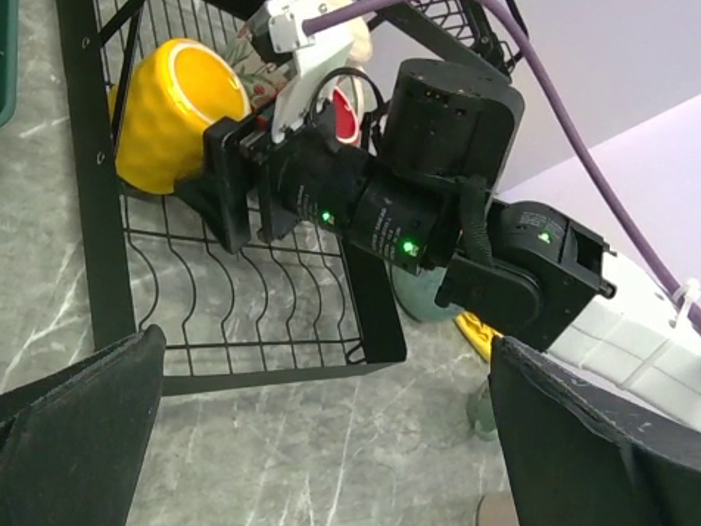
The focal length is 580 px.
Tell me the distance from the viewpoint to the surface at (672, 461).
[1] 69 millimeters [2] 105 millimeters
1
Tell me the distance from the viewpoint to the surface at (526, 220).
[1] 472 millimeters [2] 670 millimeters [3] 234 millimeters [4] 332 millimeters
4
Tell me the distance from the viewpoint to the surface at (81, 21).
[1] 424 millimeters [2] 1465 millimeters [3] 788 millimeters
1
Tell me the distance from the viewpoint to the surface at (15, 304).
[1] 2716 millimeters [2] 709 millimeters [3] 363 millimeters [4] 1388 millimeters
3
Tell me the distance from the viewpoint to the surface at (109, 457).
[1] 175 millimeters [2] 76 millimeters [3] 115 millimeters
3
Tell me the distance from the viewpoint to the surface at (408, 377).
[1] 656 millimeters [2] 946 millimeters [3] 455 millimeters [4] 316 millimeters
1
